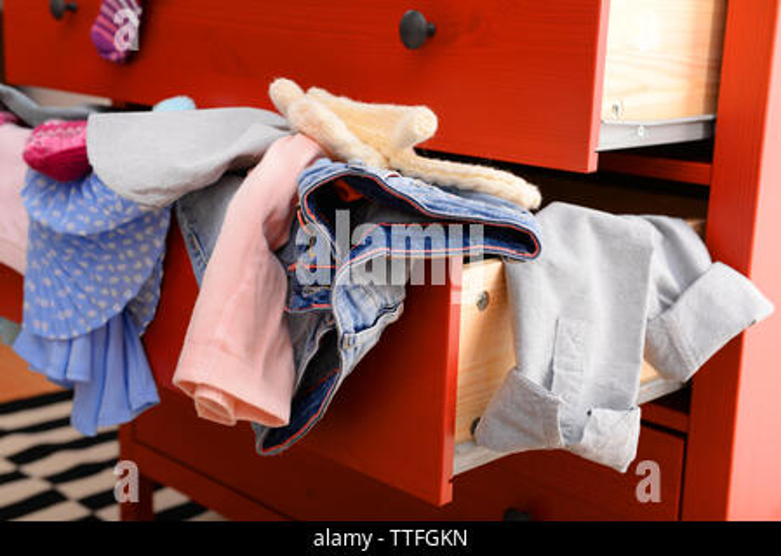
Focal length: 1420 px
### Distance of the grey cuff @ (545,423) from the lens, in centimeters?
approximately 127.3 cm

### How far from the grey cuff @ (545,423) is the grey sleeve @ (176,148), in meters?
approximately 0.426 m

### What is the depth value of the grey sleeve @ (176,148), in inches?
approximately 52.3 in

